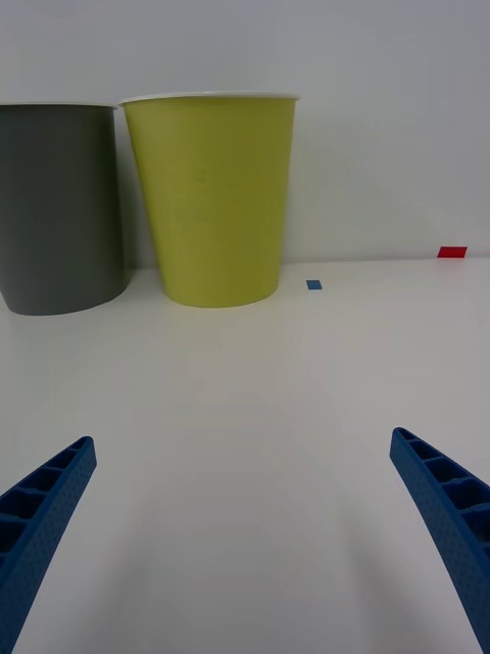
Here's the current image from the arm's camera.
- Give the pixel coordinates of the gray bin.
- 56,203
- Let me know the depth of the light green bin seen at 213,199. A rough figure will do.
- 17 inches
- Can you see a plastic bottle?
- no
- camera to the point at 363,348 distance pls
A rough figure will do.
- 16 inches
